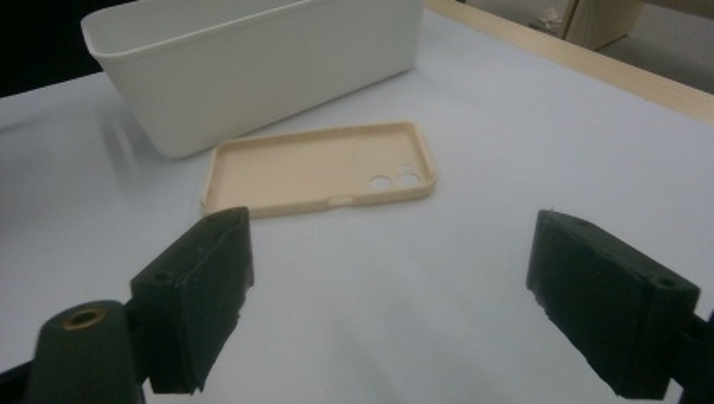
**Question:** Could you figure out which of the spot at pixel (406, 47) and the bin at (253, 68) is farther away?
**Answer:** The spot at pixel (406, 47)

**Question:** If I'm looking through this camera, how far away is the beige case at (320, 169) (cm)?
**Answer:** 28.4 cm

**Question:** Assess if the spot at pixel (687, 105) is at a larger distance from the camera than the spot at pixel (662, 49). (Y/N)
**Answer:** N

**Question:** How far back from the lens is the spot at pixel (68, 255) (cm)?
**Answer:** 24.2 cm

